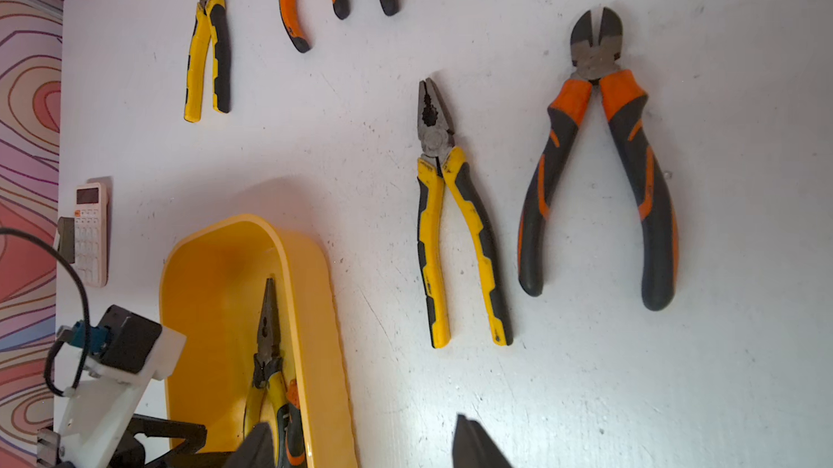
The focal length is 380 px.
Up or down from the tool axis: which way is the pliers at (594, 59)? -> up
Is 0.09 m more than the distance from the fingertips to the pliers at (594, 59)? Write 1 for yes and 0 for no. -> 0
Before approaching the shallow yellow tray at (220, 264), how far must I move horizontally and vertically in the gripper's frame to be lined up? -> 0.155 m left; 0.112 m down
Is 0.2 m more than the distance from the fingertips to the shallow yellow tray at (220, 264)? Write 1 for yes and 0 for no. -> 0
